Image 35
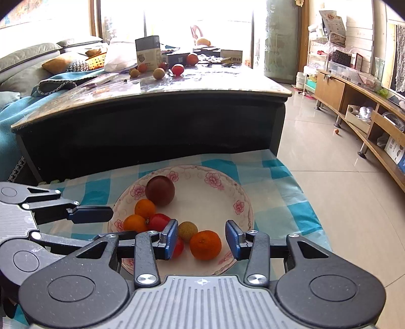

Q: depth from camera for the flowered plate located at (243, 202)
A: about 23.0 cm
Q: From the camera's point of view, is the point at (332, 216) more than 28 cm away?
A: yes
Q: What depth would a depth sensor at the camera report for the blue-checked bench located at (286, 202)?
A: about 25.9 cm
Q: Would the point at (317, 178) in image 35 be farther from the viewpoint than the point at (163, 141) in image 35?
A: yes
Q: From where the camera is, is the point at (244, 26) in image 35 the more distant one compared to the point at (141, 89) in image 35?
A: yes
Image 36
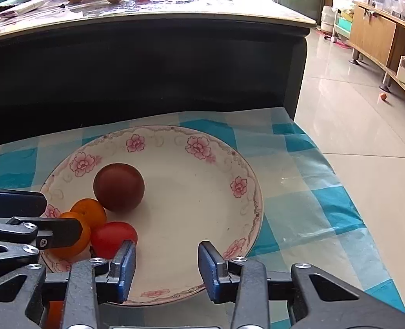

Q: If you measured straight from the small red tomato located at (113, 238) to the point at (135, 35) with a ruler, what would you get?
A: about 20.4 cm
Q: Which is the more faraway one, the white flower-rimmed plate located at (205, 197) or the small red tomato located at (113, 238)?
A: the white flower-rimmed plate
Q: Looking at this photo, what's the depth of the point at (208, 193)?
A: about 24.9 cm
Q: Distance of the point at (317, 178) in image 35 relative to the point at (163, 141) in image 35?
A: about 71.4 cm
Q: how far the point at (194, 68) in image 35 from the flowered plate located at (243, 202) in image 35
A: about 43.6 cm
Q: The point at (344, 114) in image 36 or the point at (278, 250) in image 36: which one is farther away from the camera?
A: the point at (344, 114) in image 36
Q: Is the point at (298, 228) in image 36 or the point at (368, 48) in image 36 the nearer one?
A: the point at (298, 228) in image 36
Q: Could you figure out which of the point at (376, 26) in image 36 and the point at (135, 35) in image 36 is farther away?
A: the point at (376, 26) in image 36
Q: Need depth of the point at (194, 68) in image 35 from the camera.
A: about 48.0 cm
